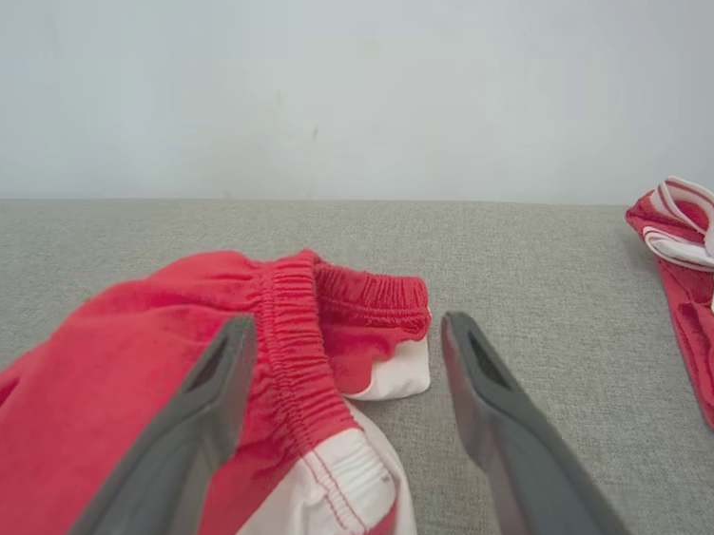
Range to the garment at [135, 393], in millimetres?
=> 123 millimetres
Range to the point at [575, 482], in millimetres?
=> 65 millimetres
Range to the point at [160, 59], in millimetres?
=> 498 millimetres
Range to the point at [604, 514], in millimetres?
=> 60 millimetres
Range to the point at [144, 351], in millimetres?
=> 131 millimetres
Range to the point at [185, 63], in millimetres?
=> 495 millimetres
